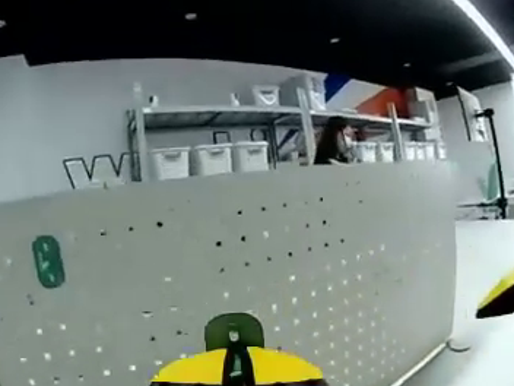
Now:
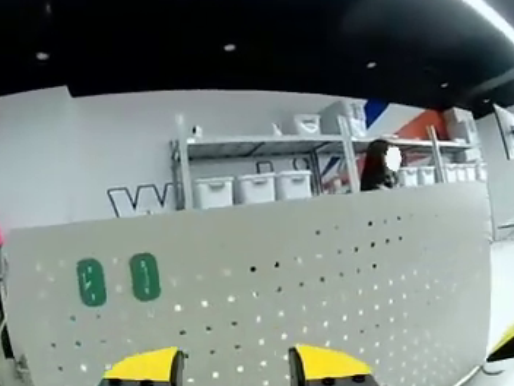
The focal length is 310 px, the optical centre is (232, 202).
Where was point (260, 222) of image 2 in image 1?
[218, 196]
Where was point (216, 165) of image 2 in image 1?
[173, 135]
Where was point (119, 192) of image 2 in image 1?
[74, 162]
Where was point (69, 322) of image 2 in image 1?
[27, 304]
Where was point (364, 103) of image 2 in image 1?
[324, 76]
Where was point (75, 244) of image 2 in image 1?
[30, 221]
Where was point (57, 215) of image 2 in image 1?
[13, 189]
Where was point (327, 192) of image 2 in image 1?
[285, 164]
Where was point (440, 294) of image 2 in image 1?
[402, 270]
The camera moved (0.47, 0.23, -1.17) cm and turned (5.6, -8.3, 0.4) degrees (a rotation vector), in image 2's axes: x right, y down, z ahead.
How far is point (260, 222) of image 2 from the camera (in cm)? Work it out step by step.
Same point in image 1: (218, 196)
Lens distortion: small
Corrected for the turn = (218, 196) rotated by (-5.6, 8.3, -0.4) degrees = (263, 226)
Disparity in y = 226 - 222 = 4 px, too small to triangulate
Depth by eye ≈ 30.5 cm
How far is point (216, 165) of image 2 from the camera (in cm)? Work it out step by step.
Same point in image 1: (173, 135)
Lens distortion: small
Corrected for the turn = (173, 135) rotated by (-5.6, 8.3, -0.4) degrees = (219, 167)
Disparity in x = 219 - 216 = 3 px, too small to triangulate
Depth by eye ≈ 293.9 cm
